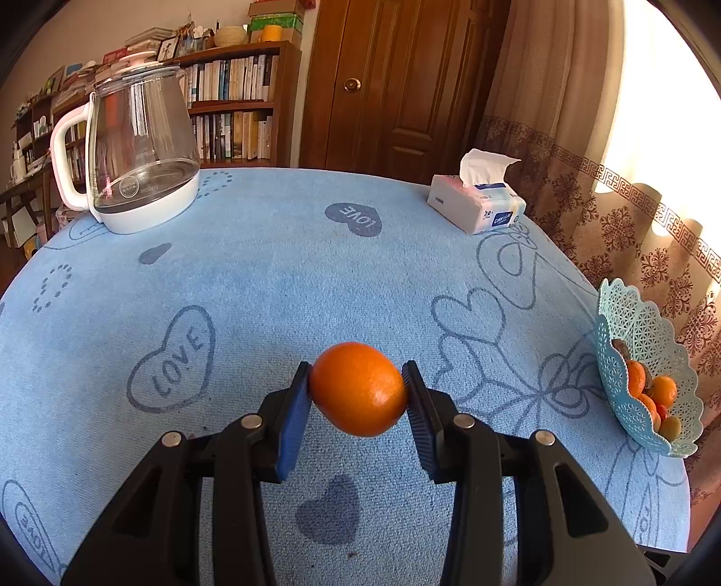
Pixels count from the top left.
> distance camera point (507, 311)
It's about 0.223 metres away.
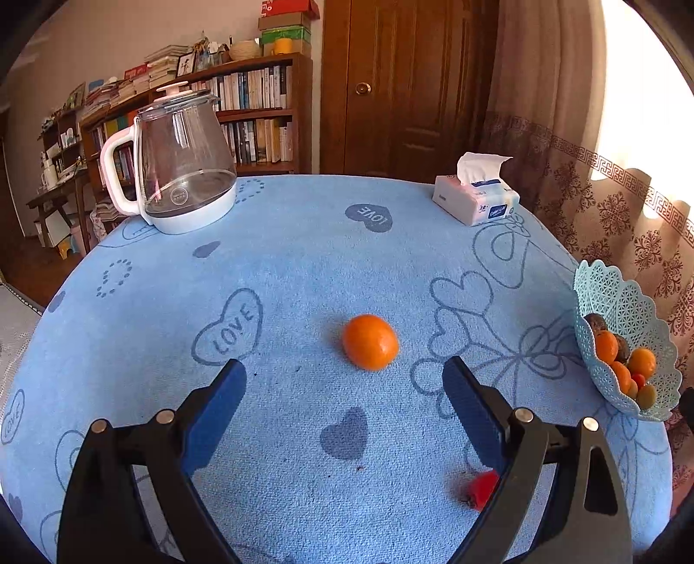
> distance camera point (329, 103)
It's about 1.076 metres away.
